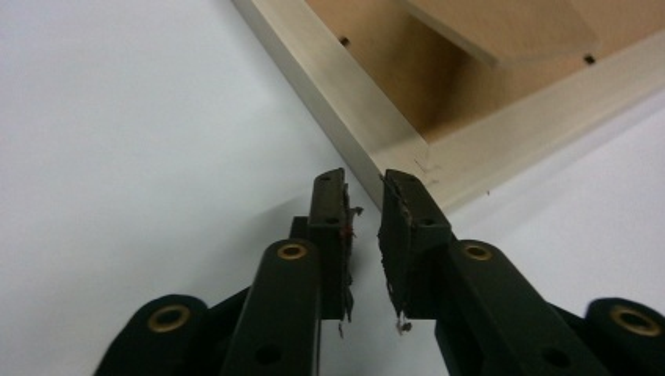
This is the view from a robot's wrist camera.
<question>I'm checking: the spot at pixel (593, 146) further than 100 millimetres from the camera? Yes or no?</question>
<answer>yes</answer>
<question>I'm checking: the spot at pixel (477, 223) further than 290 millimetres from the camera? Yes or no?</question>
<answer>no</answer>
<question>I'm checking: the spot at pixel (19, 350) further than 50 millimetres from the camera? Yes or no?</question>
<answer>yes</answer>
